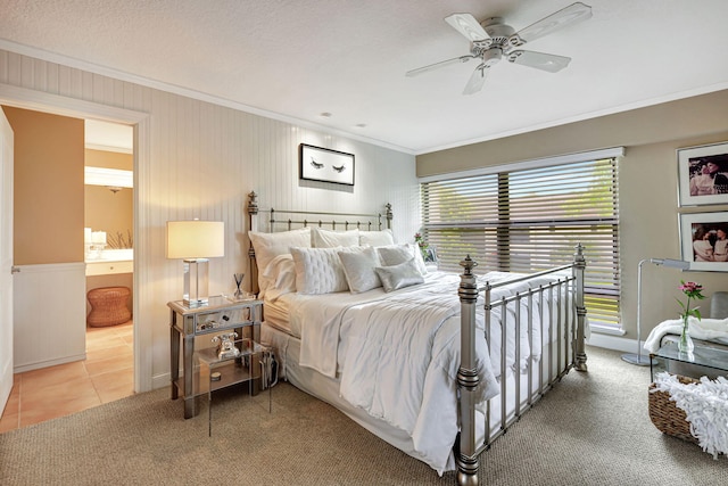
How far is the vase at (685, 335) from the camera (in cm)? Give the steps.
Edge pixels: (689, 315), (689, 356)
Real size ≈ 28.5 cm
Size in pixels = 356 − 315 = 41 px
Focal length ≈ 360 px
Distance = focal length × real size / size in pixels = 360 × 28.5 / 41 = 250.2 cm
